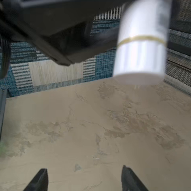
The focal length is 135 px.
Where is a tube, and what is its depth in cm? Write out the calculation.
Location: (140, 44)
Edges: (119, 30), (168, 35)
Apparent size = √((168 − 119)² + (35 − 30)²) = 49 px
Real size ≈ 2.3 cm
Depth = focal length × real size / apparent size = 135 × 2.3 / 49 = 6.3 cm
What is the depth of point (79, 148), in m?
0.358
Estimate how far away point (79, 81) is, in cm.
72.2
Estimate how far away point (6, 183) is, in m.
0.289
